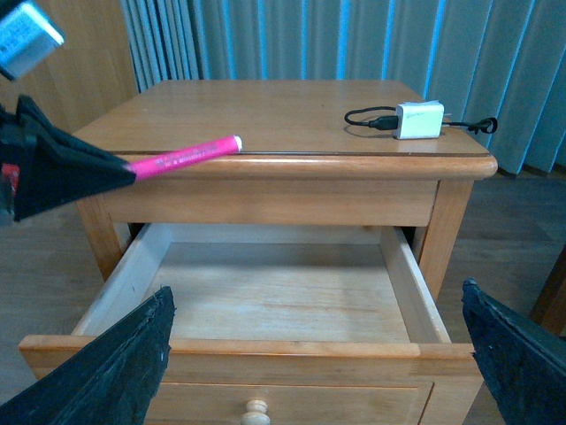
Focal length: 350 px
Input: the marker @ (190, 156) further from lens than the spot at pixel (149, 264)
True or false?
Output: False
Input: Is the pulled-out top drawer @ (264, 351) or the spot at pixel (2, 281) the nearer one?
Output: The pulled-out top drawer @ (264, 351)
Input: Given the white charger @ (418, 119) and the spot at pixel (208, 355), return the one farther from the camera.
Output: The white charger @ (418, 119)
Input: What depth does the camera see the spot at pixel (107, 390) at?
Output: About 2.7 in
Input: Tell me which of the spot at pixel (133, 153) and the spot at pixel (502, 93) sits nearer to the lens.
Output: The spot at pixel (133, 153)
